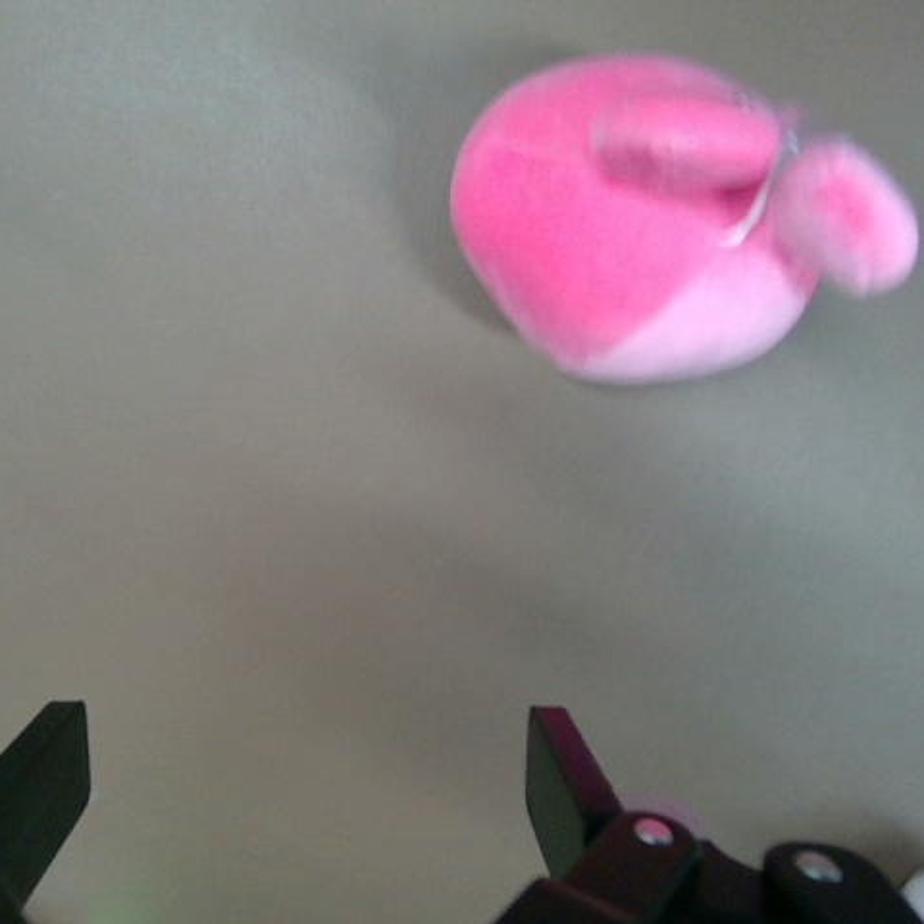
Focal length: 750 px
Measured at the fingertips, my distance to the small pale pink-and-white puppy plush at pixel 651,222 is 24.7 centimetres.
